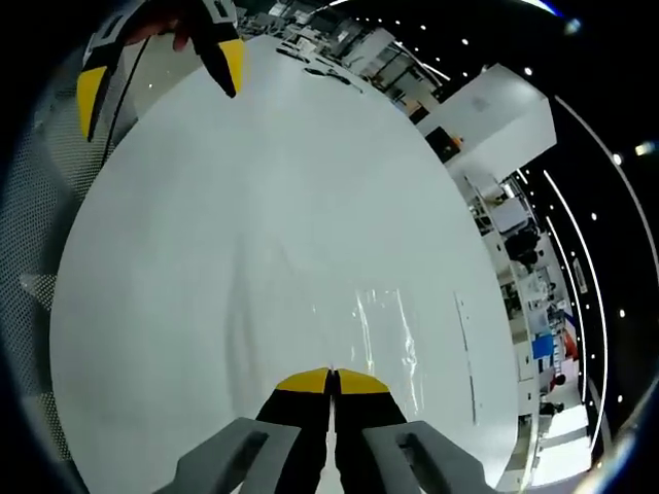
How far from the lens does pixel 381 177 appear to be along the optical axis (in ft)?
1.399

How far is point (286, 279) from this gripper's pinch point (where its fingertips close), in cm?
9.8

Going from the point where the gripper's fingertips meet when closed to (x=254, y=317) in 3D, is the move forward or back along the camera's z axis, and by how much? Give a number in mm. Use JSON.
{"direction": "forward", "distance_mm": 40}

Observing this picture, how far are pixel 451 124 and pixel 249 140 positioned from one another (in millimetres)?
2850

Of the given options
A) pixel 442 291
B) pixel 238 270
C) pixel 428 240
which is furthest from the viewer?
pixel 428 240

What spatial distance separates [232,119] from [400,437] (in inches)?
14.56

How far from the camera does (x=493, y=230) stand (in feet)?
5.905

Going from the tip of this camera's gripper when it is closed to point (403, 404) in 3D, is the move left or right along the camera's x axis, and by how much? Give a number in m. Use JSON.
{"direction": "right", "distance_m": 0.078}

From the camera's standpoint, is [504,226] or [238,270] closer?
[238,270]

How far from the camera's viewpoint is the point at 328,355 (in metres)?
0.192

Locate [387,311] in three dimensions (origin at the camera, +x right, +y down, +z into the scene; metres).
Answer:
(0.073, 0.059, 0.264)

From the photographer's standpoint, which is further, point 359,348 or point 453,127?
point 453,127

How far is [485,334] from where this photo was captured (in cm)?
47.0

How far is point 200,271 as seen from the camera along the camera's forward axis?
0.154m

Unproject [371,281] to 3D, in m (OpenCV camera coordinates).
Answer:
(0.051, 0.021, 0.268)

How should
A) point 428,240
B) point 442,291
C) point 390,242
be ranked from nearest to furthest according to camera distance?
point 390,242 < point 442,291 < point 428,240

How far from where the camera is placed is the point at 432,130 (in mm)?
2183

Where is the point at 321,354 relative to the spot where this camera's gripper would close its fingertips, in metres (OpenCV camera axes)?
(-0.019, 0.028, 0.061)

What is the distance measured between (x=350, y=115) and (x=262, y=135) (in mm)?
387

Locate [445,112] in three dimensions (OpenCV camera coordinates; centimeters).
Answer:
(151.0, -199.5, 202.5)

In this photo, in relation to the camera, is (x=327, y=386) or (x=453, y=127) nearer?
(x=327, y=386)

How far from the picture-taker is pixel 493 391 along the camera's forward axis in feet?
1.342

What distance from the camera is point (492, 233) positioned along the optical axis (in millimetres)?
1795

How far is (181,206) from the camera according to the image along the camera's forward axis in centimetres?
16.2

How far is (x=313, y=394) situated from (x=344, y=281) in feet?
0.541

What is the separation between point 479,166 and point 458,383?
8.852 ft

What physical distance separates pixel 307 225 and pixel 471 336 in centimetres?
43.5
